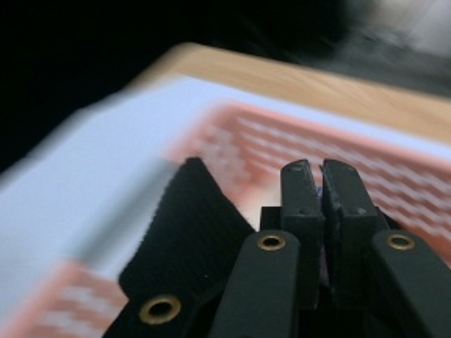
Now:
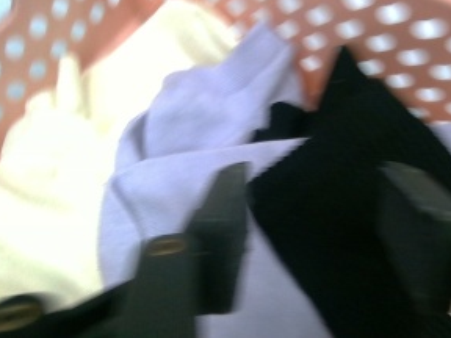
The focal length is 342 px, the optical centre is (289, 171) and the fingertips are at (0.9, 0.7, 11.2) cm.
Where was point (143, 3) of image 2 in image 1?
[260, 174]
